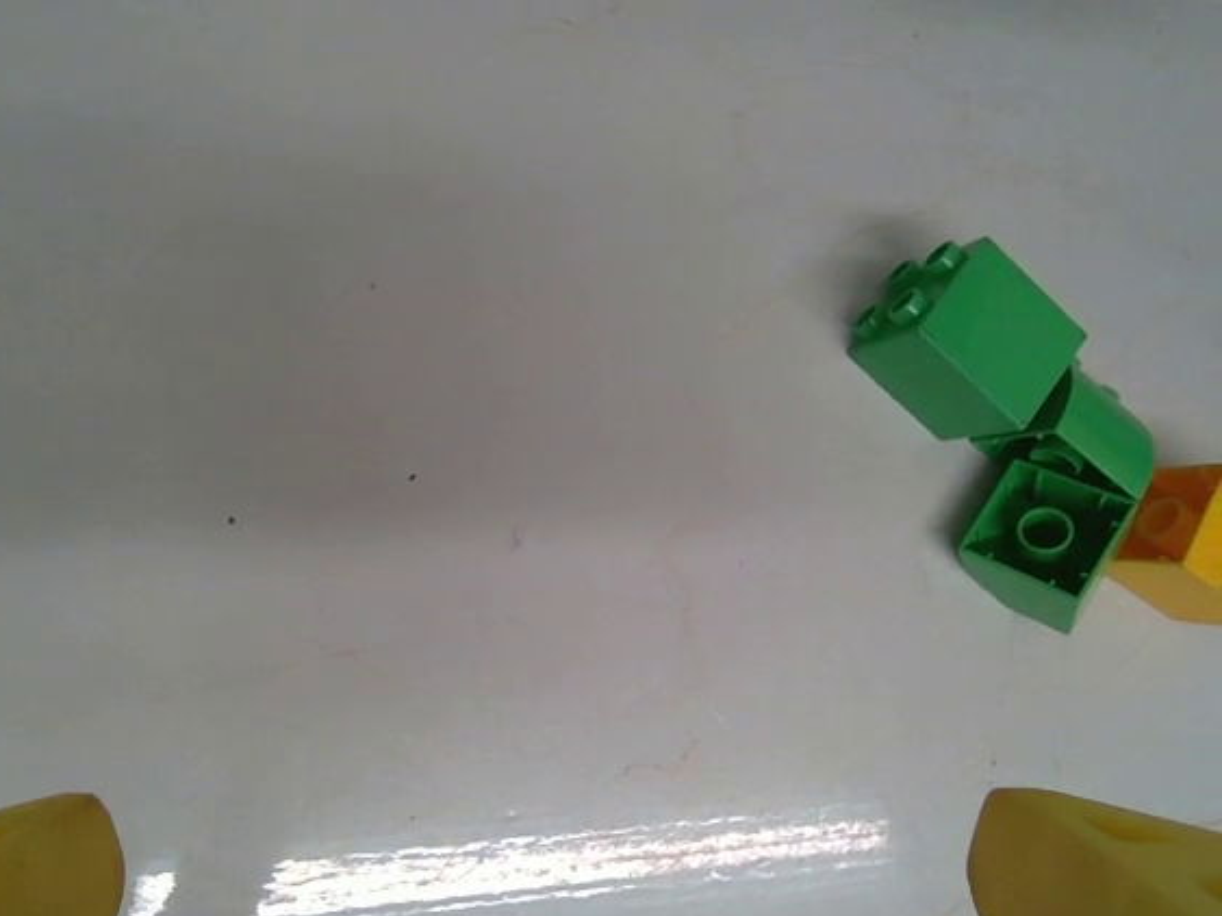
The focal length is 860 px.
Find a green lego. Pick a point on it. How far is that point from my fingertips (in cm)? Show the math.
Where the fingertips would meet: at (542, 837), depth ≈ 9.4 cm
Green lego: at (964, 337), depth ≈ 20.8 cm
Ahead = object depth - fingertip depth = 20.8 - 9.4 = 11.4 cm
Right of the fingertips ≈ 10.5 cm
Down from the fingertips ≈ -8.0 cm
Distance = √(ahead² + right² + down²) = √(11.4² + 10.5² + (-8.0)²) = 17.4 cm
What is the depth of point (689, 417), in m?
0.23
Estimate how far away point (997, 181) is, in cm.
24.5
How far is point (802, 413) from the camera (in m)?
0.23
